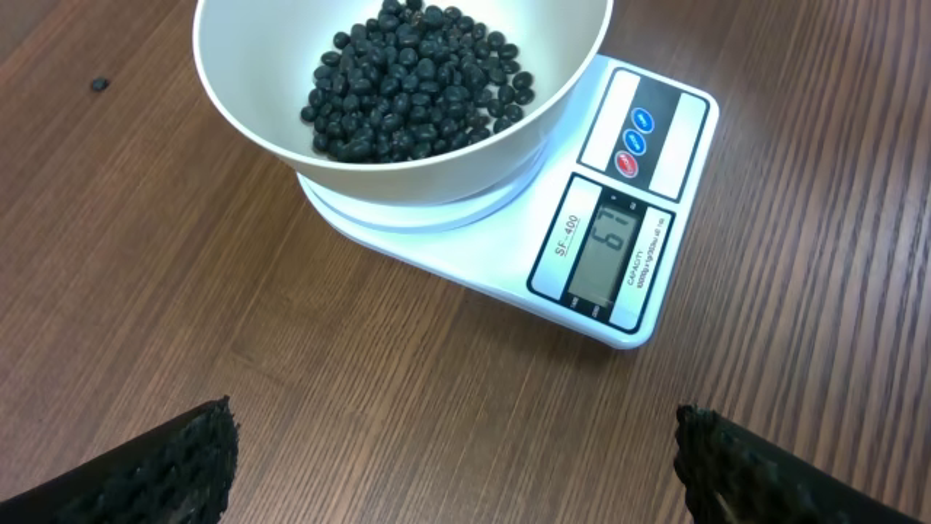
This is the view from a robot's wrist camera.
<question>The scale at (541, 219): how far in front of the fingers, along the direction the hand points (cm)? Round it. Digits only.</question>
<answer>15</answer>
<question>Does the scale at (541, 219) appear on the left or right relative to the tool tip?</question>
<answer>right</answer>
